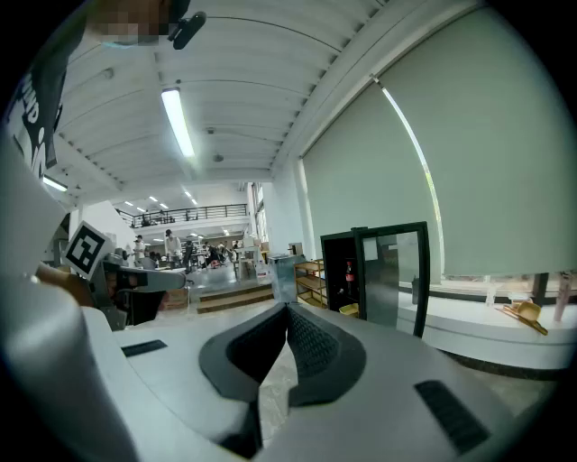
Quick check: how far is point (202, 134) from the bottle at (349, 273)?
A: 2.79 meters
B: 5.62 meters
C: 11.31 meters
A: 2.79 meters
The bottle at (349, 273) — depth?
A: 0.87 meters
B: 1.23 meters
A: 0.87 meters
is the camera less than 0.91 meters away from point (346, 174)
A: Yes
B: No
B: No
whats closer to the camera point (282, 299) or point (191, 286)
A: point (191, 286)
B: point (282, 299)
B: point (282, 299)
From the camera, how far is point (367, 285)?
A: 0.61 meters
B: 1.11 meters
A: 0.61 meters
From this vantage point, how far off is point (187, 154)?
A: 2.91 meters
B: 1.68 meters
B: 1.68 meters
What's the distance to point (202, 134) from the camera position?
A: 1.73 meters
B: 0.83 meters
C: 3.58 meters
A: 1.73 meters
